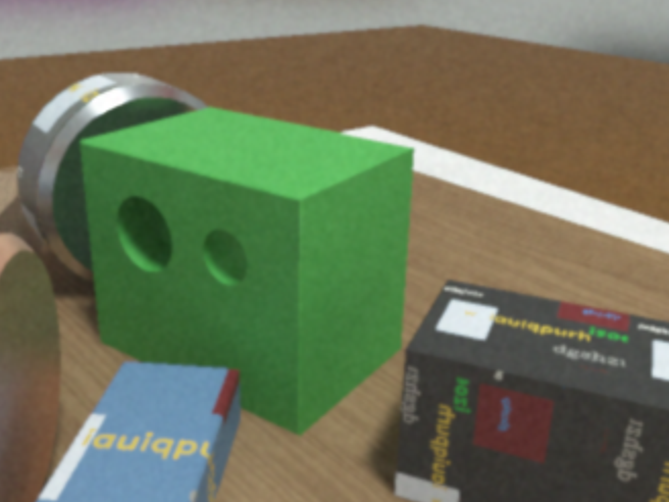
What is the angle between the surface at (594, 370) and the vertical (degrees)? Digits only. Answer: 90
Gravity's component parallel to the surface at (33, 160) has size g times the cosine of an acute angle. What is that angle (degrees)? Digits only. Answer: 22
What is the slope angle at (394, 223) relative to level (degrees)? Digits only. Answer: 90
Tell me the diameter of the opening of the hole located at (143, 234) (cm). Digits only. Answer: 2.6
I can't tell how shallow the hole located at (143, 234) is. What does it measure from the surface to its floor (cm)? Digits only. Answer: 1.6
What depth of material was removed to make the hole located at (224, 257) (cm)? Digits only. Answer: 0.4
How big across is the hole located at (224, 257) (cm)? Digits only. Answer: 1.7
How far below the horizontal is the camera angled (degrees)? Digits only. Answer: 24
